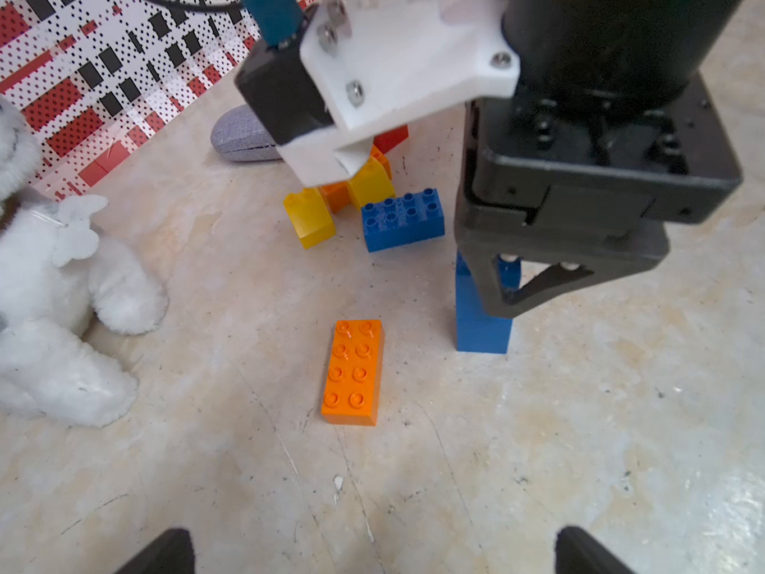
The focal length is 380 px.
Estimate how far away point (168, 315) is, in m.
0.324
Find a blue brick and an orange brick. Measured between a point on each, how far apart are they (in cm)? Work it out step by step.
Blue brick: pixel (403, 221), depth ~ 29.6 cm
Orange brick: pixel (354, 375), depth ~ 23.9 cm
Difference across the image ~ 11.3 cm
Depth difference = 29.6 - 23.9 = 5.7 cm
Straight-line distance = sqrt(difference across the image**2 + depth difference**2) = sqrt(11.3**2 + 5.7**2) = 12.7 cm
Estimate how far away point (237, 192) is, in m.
0.387
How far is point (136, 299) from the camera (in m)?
0.301
